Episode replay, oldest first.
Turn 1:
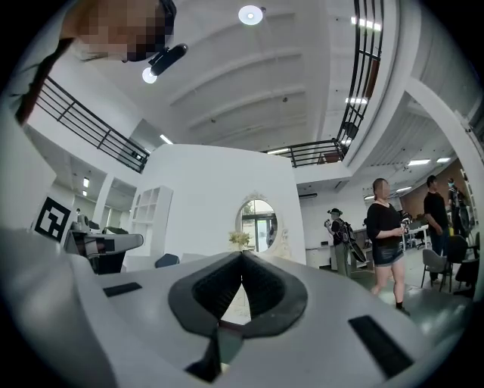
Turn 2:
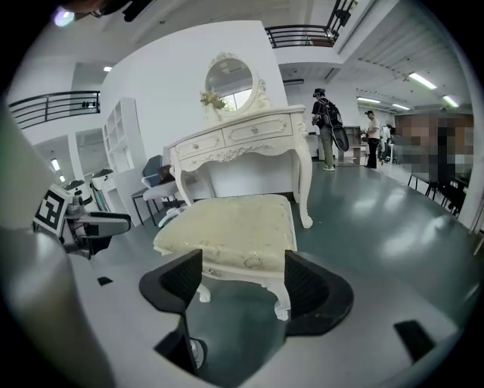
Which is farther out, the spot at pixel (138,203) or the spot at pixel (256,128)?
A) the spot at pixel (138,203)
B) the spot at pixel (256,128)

A

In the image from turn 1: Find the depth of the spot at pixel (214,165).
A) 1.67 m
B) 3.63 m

A

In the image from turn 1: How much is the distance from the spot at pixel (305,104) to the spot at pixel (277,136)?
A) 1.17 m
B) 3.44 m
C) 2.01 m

C

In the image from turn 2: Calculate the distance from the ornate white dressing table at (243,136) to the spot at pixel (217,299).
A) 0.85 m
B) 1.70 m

A

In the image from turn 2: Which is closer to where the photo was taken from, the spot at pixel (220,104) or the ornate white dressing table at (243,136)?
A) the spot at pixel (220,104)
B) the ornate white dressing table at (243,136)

B

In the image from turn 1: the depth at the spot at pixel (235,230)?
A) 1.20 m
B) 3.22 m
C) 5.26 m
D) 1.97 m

A

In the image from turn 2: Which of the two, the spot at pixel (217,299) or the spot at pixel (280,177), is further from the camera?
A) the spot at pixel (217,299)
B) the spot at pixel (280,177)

B

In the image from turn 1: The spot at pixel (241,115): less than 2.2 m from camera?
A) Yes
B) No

B

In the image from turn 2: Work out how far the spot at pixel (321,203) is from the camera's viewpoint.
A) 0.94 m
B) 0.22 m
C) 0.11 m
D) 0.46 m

A

